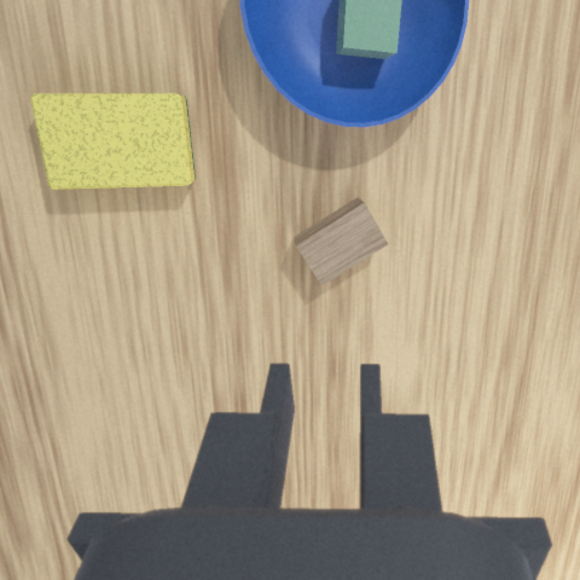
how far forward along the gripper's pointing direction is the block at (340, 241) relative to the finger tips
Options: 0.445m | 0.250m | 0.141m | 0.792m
0.250m
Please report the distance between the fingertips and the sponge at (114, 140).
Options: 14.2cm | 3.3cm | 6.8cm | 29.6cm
29.6cm
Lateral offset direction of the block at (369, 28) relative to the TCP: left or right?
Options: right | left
right
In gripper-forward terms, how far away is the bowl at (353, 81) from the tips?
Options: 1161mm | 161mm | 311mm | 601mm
311mm
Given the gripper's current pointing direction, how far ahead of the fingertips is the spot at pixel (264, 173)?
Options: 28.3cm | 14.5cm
28.3cm
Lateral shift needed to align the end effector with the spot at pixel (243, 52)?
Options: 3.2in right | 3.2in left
3.2in left
